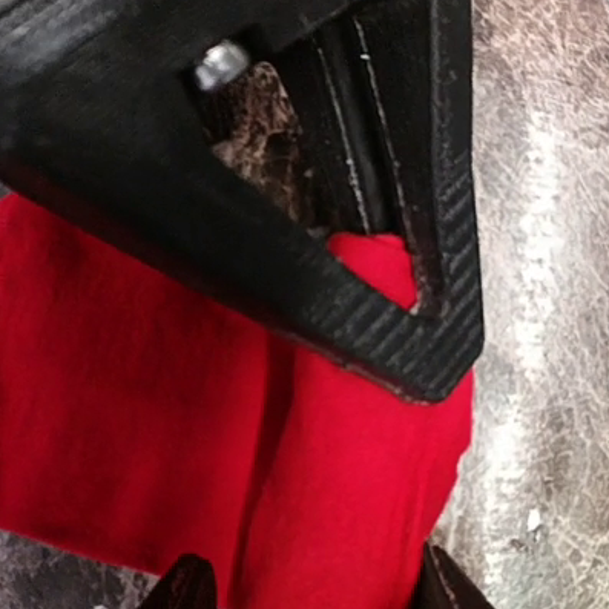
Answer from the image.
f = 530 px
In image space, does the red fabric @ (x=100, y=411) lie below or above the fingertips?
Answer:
In the frame, the red fabric @ (x=100, y=411) is above the fingertips.
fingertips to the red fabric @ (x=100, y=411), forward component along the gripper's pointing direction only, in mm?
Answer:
About 27 mm along the axis.
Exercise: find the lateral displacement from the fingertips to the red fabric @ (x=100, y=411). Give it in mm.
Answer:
It comes to 46 mm to the left.
